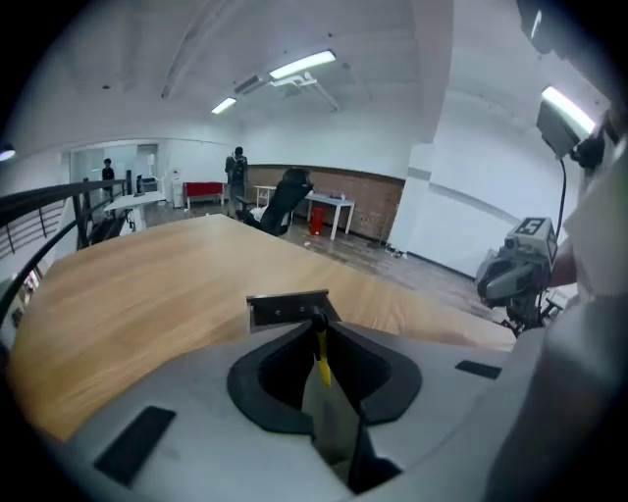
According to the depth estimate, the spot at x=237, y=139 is 4.1 m from the camera.
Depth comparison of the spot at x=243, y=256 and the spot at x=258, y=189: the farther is the spot at x=258, y=189.
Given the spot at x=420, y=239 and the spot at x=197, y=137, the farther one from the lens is the spot at x=197, y=137.
